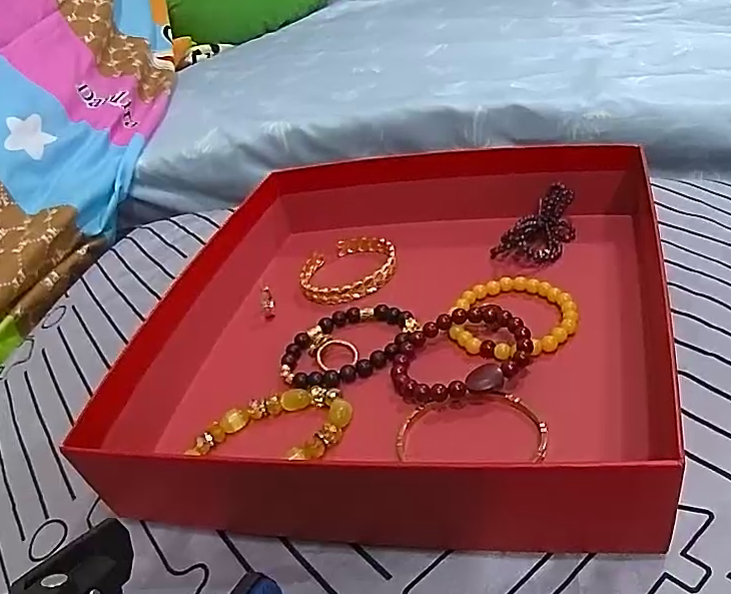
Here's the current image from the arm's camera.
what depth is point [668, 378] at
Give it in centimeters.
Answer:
18.8
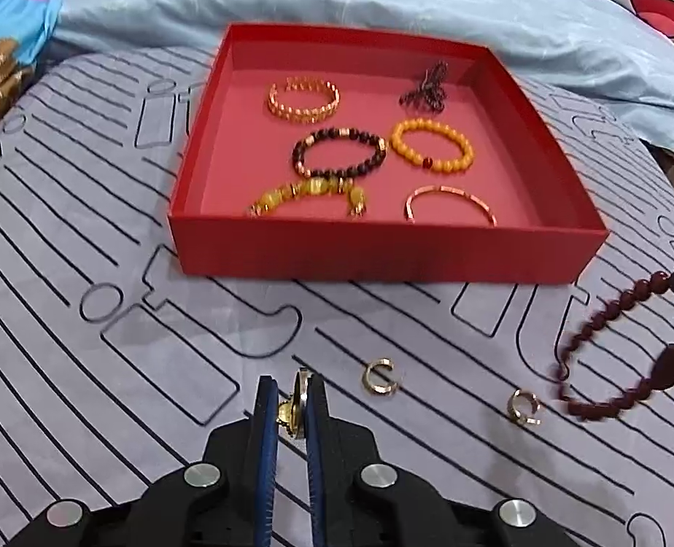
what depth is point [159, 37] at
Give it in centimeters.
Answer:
43.9
